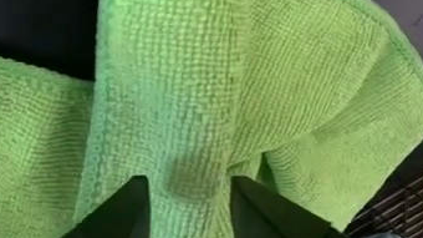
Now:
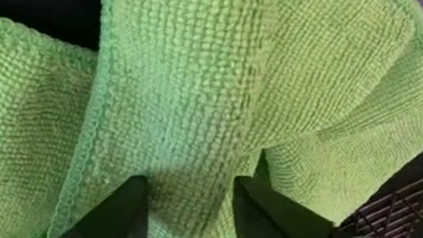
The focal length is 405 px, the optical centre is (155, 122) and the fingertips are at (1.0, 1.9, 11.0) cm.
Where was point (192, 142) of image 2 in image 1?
[193, 150]
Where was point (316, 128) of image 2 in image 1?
[307, 130]
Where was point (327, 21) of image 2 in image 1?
[305, 36]
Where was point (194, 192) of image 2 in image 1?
[199, 195]
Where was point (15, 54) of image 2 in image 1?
[41, 93]
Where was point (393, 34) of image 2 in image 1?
[366, 40]
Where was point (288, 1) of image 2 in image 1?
[268, 22]
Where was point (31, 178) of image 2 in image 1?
[62, 198]
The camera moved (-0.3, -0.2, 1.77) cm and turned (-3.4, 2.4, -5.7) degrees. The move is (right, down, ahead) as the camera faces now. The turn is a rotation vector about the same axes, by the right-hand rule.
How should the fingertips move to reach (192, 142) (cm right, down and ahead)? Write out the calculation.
In image 1: (193, 150)
Lens distortion: small
With the camera's turn undone = (193, 150) rotated by (3.4, -2.4, 5.7) degrees = (174, 129)
Disparity in x = 174 - 192 = -18 px
Pixels from centre = 174 - 155 = 19 px
Depth = (focal length * move right - pixels from centre * move ahead) / disparity = (405 * (-0.3) - 19 * 1.77) / (-18) = (-121.5 - 33.63) / (-18) = -155.13 / (-18) = 8.6 cm
Right of the camera = (x - centre x) * depth / focal length = (192 - 155) * 8.6 / 405 = 0.8 cm
Down from the camera = (y - centre y) * depth / focal length = (142 - 122) * 8.6 / 405 = 0.4 cm
From the fingertips = (right, down, depth) - fingertips = (0.8, 0.4, 8.6) - (1.0, 1.9, 11.0) = (-0.2, -1.5, -2.4) cm
Is that point where the fingertips would close? no
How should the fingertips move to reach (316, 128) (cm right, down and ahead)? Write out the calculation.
In image 1: (307, 130)
Lens distortion: small
With the camera's turn undone = (307, 130) rotated by (3.4, -2.4, 5.7) degrees = (288, 120)
Disparity in x = 288 - 316 = -28 px
Pixels from centre = 288 - 155 = 133 px
Depth = (focal length * move right - pixels from centre * move ahead) / disparity = (405 * (-0.3) - 133 * 1.77) / (-28) = (-121.5 - 235.41) / (-28) = -356.91 / (-28) = 12.7 cm
Right of the camera = (x - centre x) * depth / focal length = (316 - 155) * 12.7 / 405 = 5.0 cm
Down from the camera = (y - centre y) * depth / focal length = (128 - 122) * 12.7 / 405 = 0.2 cm
From the fingertips = (right, down, depth) - fingertips = (5.0, 0.2, 12.7) - (1.0, 1.9, 11.0) = (4.0, -1.7, 1.7) cm
Is that point where the fingertips would close? no
